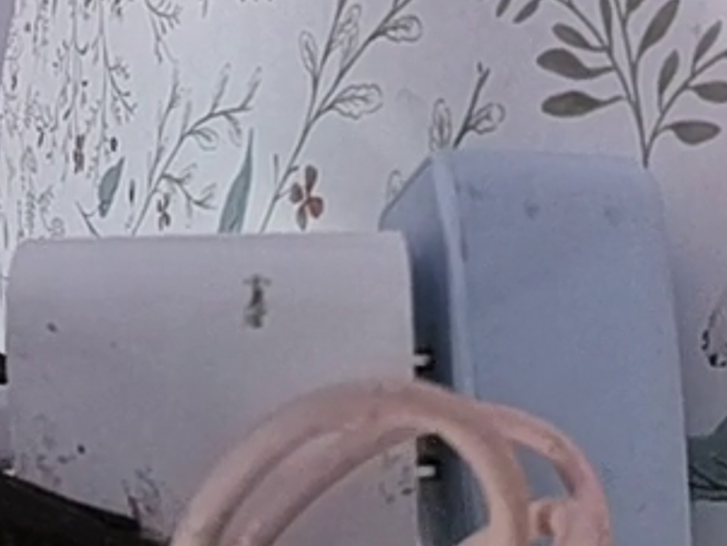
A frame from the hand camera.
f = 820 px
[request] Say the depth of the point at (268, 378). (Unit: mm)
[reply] It's about 82mm away.
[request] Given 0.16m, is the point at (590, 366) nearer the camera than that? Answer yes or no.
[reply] Yes
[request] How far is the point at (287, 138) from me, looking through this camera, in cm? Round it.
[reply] I'd estimate 19cm.
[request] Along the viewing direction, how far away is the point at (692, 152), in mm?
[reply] The depth is 106mm.
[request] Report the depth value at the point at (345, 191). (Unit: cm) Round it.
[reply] Somewhere near 17cm.
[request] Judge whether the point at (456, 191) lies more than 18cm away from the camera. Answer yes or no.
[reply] No
